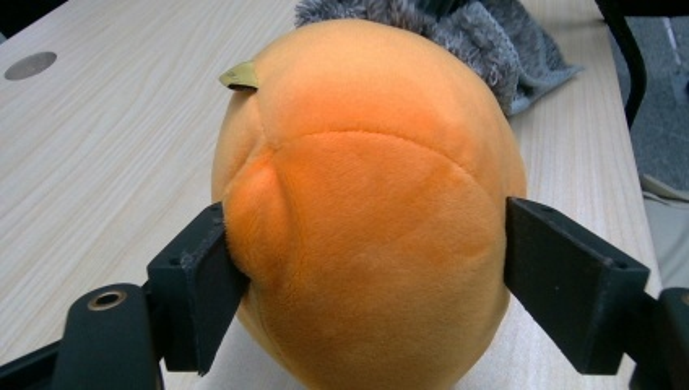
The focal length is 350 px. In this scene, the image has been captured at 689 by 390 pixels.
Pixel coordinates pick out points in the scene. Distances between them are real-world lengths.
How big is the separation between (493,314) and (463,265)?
1.9 centimetres

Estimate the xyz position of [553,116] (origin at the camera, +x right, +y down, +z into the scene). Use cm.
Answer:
(13.3, -5.0, 22.1)

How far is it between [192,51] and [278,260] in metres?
0.320

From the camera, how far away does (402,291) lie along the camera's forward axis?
7.0 cm

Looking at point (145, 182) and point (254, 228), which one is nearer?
point (254, 228)

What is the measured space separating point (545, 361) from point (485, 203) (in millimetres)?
105

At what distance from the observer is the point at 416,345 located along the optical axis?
73mm

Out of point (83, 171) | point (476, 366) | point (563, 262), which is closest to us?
point (563, 262)

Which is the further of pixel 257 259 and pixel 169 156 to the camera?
pixel 169 156

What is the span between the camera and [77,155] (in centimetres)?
25.5

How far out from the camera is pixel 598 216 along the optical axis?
176 mm

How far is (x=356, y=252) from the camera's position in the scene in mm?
70

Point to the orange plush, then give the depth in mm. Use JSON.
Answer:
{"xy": [366, 187], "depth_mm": 69}

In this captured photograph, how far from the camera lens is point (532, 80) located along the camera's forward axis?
21.4cm

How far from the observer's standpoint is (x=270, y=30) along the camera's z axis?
33.2cm

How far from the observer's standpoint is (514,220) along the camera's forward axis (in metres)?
0.082

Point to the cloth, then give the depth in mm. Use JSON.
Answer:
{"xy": [478, 41], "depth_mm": 155}

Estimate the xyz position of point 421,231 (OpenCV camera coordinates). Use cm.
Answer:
(1.6, 0.7, 7.0)

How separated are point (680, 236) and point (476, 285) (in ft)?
0.938
